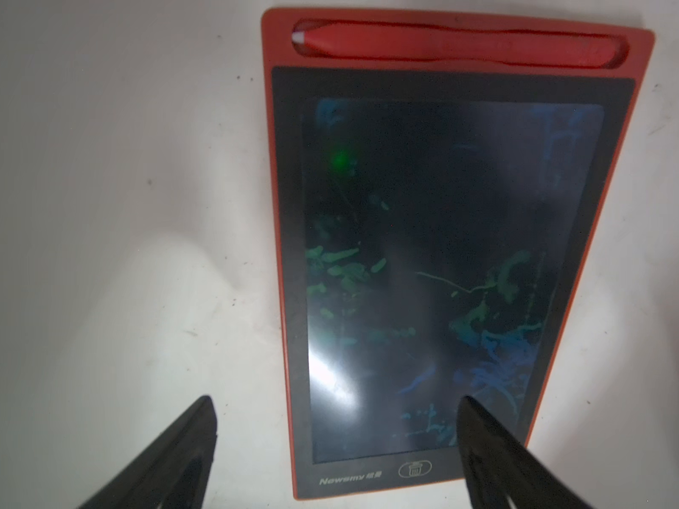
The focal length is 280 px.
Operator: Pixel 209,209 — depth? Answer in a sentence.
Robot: Measured from the camera, pixel 209,209 is 11.2cm away.
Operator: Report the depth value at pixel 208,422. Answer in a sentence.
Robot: From the lens, pixel 208,422 is about 8.5cm away.
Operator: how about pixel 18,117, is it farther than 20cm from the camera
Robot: no
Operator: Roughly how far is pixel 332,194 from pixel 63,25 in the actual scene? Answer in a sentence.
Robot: A straight line from pixel 332,194 to pixel 63,25 would be 9.5cm long.
